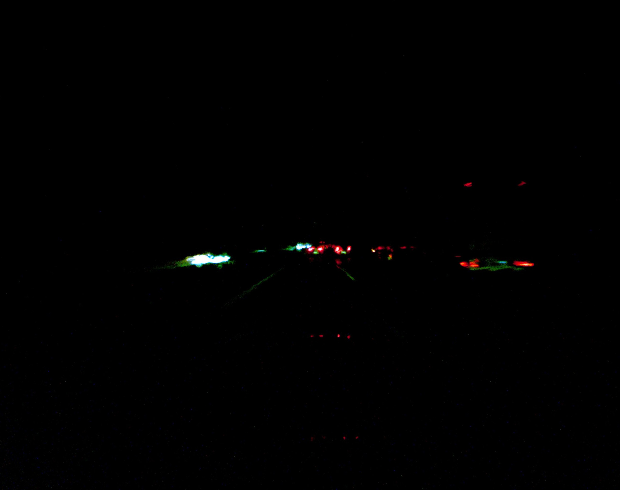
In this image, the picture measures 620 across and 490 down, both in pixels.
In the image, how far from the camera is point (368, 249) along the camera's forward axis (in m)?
54.5

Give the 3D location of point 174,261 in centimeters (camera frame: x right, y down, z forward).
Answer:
(-526, 67, 875)

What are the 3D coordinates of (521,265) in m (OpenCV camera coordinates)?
(7.80, 0.82, 8.73)

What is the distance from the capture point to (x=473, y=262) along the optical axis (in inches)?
382

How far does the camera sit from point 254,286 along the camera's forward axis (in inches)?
342

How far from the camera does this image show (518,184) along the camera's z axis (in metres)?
8.76

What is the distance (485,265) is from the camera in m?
8.71

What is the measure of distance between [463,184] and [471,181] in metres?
0.49

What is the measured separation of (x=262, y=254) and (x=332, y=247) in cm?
3721

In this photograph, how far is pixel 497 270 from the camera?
8670 mm

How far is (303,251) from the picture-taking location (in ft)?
97.9

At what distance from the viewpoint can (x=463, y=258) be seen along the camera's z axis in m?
9.57

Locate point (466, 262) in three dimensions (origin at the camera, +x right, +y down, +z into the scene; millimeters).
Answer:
(6214, 767, 9495)

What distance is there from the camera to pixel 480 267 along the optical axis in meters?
8.74
